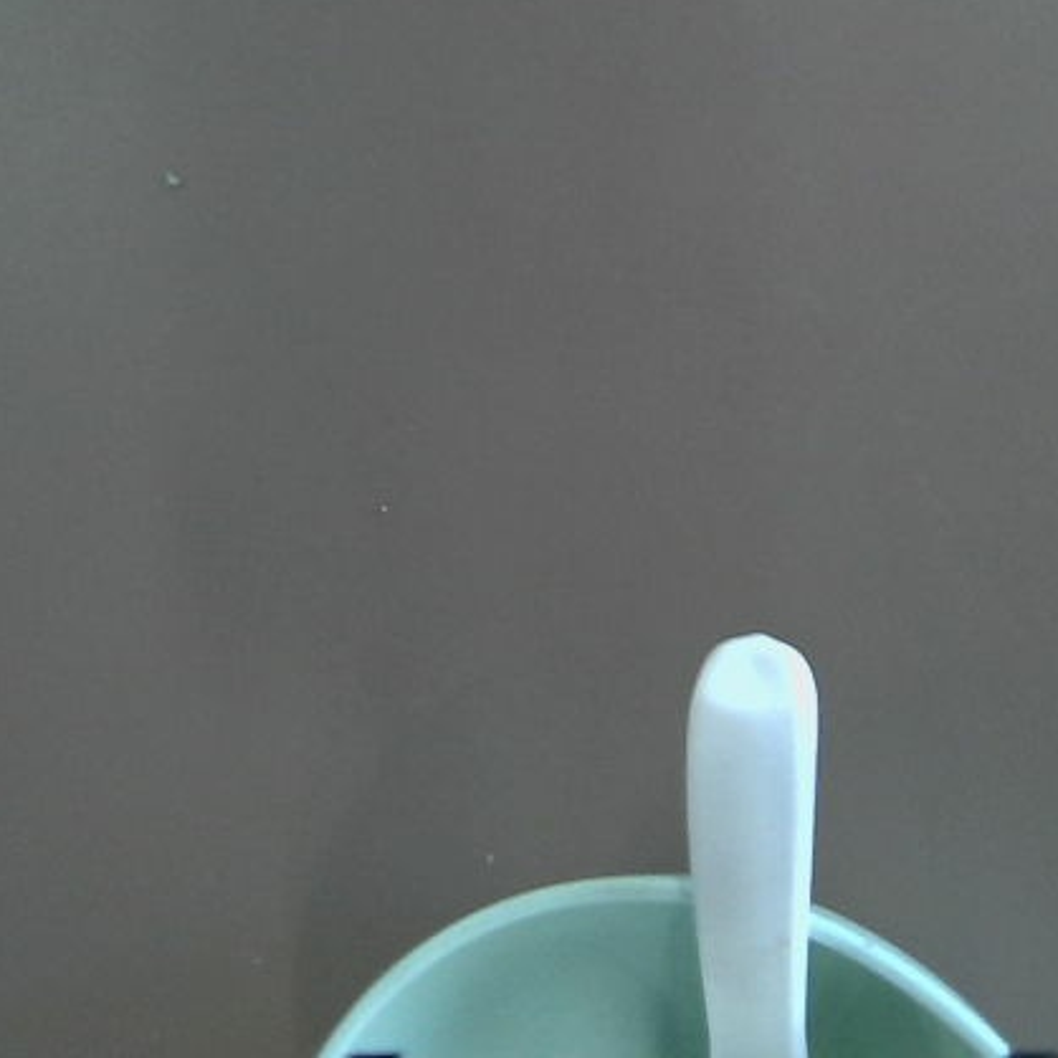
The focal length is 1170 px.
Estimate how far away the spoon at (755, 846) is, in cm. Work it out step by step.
Real span ≈ 2.2 cm
Edges: (689, 846), (811, 846)
Span in pixels = 811 − 689 = 122 px
Depth = focal length × real span ÷ span in pixels = 1170 × 2.2 ÷ 122 = 21.1 cm
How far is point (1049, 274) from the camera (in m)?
0.220
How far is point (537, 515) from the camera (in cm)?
24.3
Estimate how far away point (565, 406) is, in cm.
24.3
